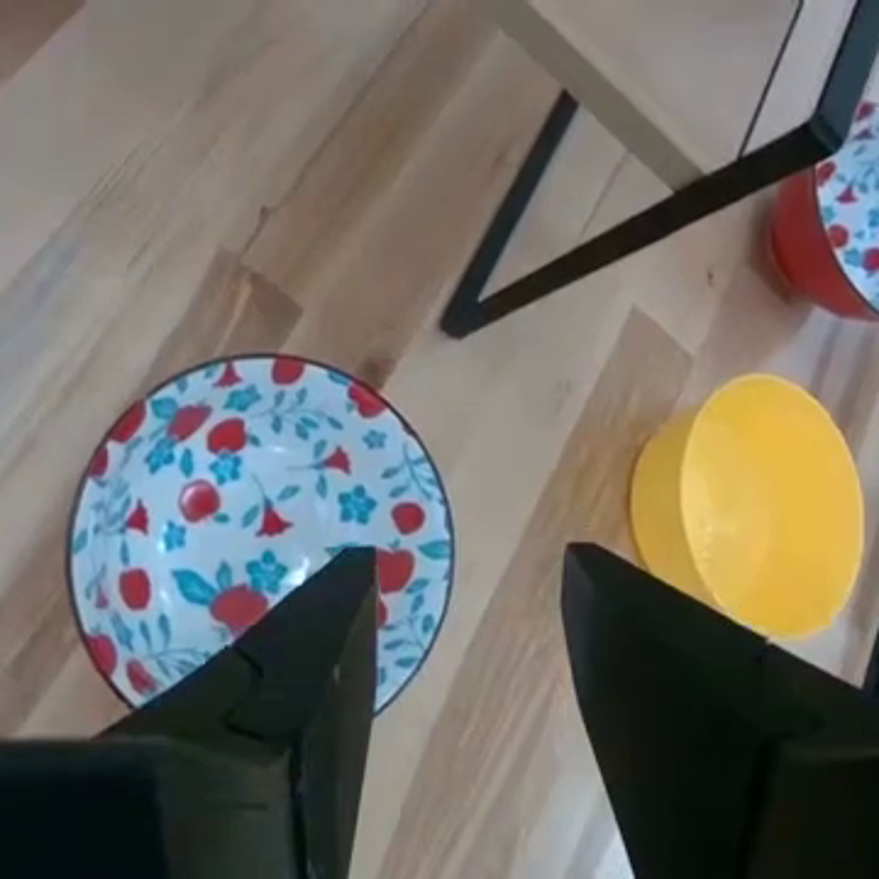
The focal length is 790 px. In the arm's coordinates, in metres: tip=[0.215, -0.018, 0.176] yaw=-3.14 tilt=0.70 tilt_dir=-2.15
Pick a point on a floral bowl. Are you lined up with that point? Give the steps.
Floral bowl: pixel (260, 543)
Where the gripper would land if lowered straight down: (214, 610)
Gap right in the image ≈ 0.015 m
Gap up in the image ≈ 0.023 m
Image right, in the arm's axes = (cos(yaw), sin(yaw)) = (cos(-3.14), sin(-3.14)) = (-1.000, -0.002)
Image up, in the arm's axes = (-sin(yaw), cos(yaw)) = (0.002, -1.000)
Move = gap right * image right + gap up * image up = 0.015 * (-1.000, -0.002) + 0.023 * (0.002, -1.000) = (-0.015, -0.023) m
Target = tip + move = (0.215, -0.018) + (-0.015, -0.023) = (0.200, -0.041) m
Distance to move = sqrt((-0.015)^2 + (-0.023)^2) = 0.027 m
Lined up (within 0.02 m)? 0.027 >= 0.02, so no
